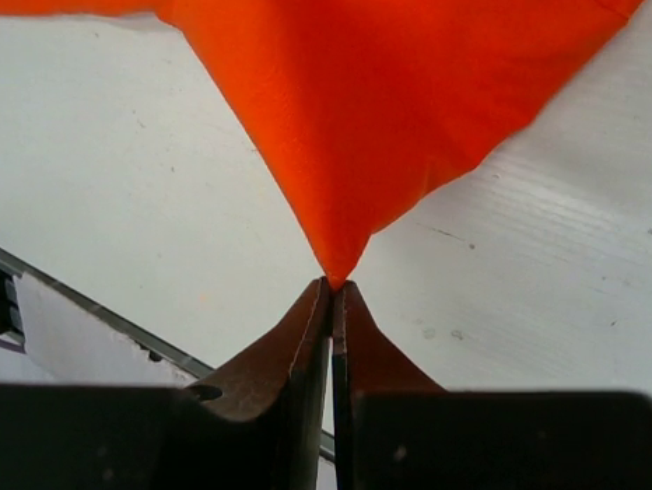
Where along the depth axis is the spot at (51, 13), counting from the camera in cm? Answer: 33.3
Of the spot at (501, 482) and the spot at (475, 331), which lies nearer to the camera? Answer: spot at (501, 482)
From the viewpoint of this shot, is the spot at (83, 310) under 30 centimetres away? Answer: no
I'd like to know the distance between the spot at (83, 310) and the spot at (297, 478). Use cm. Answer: 42.1
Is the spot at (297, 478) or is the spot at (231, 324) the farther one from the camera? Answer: spot at (231, 324)
